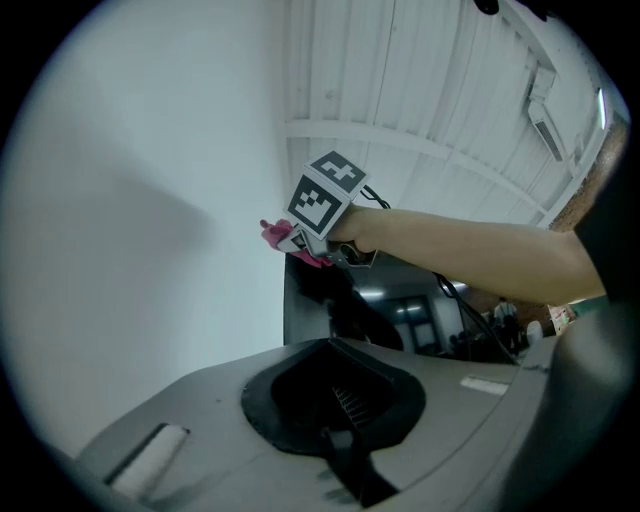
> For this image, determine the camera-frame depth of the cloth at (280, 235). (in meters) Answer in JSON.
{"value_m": 0.258}
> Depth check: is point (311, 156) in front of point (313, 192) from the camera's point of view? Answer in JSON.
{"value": false}
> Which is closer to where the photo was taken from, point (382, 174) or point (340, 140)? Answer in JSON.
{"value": "point (340, 140)"}
